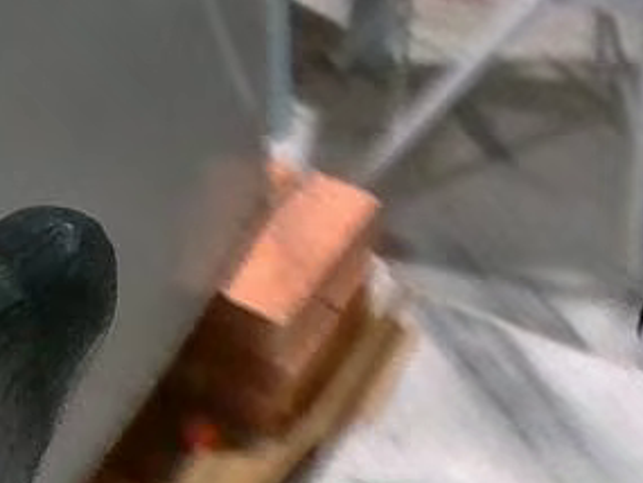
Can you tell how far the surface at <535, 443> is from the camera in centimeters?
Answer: 100.3 cm
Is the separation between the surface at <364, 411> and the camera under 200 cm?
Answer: yes
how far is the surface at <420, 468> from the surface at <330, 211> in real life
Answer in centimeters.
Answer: 28.7 cm
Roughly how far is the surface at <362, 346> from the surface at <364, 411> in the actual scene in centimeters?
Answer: 7.2 cm
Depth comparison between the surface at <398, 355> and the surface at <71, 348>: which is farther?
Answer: the surface at <398, 355>
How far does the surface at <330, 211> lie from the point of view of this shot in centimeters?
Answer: 95.5 cm
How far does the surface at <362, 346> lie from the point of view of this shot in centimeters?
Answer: 102.0 cm
